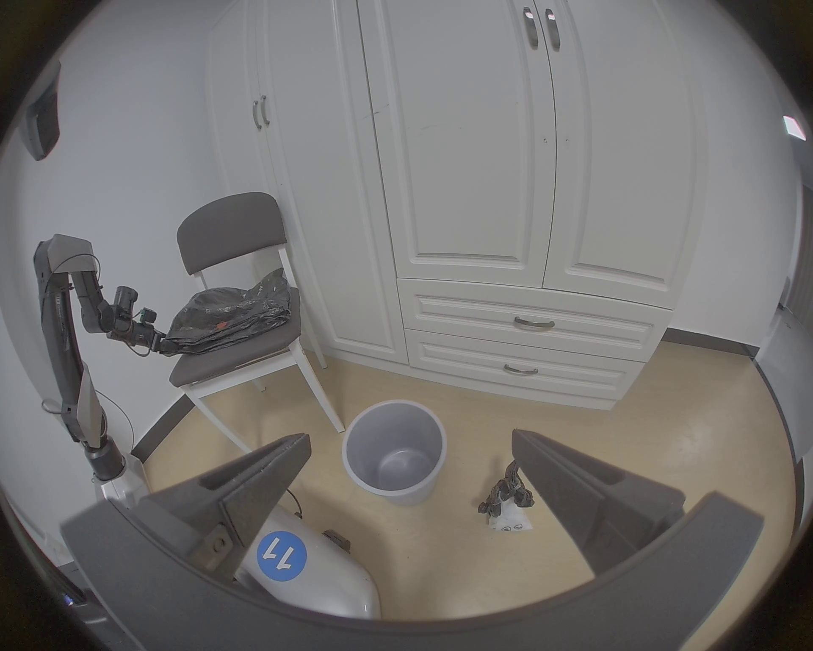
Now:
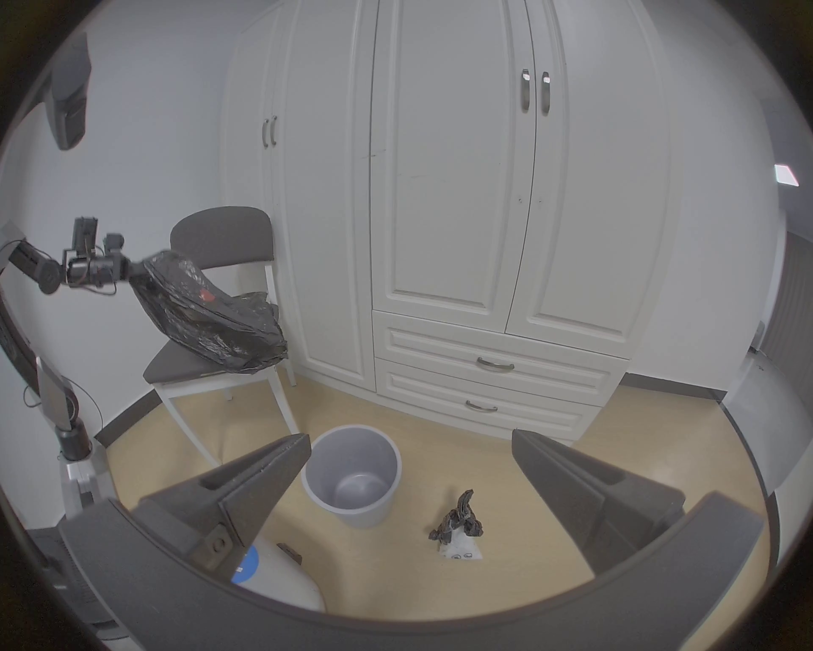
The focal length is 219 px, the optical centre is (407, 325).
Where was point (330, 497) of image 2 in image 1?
[374, 476]
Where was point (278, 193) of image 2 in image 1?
[280, 173]
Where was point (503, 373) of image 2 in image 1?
[542, 332]
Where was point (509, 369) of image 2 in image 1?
[548, 327]
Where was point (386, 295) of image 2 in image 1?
[410, 260]
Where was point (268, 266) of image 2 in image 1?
[282, 249]
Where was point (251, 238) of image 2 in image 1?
[259, 225]
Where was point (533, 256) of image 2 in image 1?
[566, 200]
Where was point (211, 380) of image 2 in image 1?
[239, 373]
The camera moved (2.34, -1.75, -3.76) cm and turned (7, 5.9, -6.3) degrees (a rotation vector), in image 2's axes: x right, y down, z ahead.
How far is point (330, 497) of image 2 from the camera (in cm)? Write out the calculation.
In image 1: (374, 476)
Lens distortion: too large to triangulate
Depth by eye: about 51.2 cm
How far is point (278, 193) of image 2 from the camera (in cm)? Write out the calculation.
In image 1: (280, 173)
Lens distortion: too large to triangulate
Depth by eye: about 61.6 cm
